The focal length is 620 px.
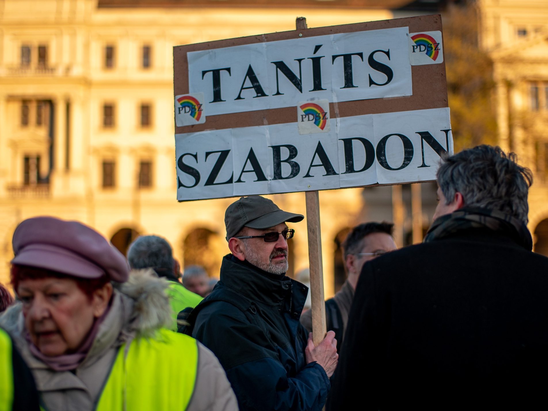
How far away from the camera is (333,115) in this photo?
3.61 metres

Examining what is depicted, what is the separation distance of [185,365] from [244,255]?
1306 mm

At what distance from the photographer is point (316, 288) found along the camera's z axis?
132 inches

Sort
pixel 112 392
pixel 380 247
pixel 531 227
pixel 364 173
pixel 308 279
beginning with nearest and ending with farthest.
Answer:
pixel 112 392 → pixel 364 173 → pixel 380 247 → pixel 308 279 → pixel 531 227

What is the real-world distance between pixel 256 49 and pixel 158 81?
113 ft

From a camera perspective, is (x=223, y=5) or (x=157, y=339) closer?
(x=157, y=339)

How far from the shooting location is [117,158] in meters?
37.0

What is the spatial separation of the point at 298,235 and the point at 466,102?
38.0 ft

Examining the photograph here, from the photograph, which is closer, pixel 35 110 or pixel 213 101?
pixel 213 101

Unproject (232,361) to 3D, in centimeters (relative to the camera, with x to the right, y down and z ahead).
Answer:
(-18, 66, 265)

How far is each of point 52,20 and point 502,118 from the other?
2627cm

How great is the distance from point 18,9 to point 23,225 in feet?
131

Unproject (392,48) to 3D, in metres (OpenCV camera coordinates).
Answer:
(0.69, -0.91, 3.63)

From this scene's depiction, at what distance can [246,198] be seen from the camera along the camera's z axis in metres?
3.31

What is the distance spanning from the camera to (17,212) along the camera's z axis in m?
35.6

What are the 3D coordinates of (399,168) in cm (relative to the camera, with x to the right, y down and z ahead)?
(71, -21, 352)

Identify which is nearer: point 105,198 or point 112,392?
point 112,392

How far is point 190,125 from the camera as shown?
377 centimetres

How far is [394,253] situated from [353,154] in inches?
64.3

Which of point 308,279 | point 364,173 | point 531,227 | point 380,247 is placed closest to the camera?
point 364,173

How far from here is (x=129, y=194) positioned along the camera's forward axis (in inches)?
1445

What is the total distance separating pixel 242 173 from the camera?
3672 millimetres

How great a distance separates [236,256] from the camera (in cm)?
321
